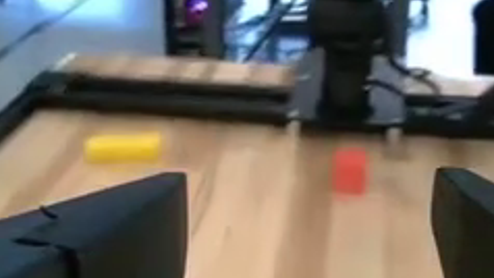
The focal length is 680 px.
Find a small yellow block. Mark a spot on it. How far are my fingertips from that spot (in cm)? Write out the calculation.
Where the fingertips would meet: at (309, 200), depth ≈ 11.0 cm
Small yellow block: at (113, 148), depth ≈ 69.4 cm
Ahead = object depth − fingertip depth = 69.4 − 11.0 = 58.4 cm
Right of the fingertips ≈ -14.9 cm
Down from the fingertips ≈ 4.8 cm
Distance = √(ahead² + right² + down²) = √(58.4² + (-14.9)² + 4.8²) = 60.5 cm
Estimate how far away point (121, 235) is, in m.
0.08
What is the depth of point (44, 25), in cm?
355.7
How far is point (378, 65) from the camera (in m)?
0.84
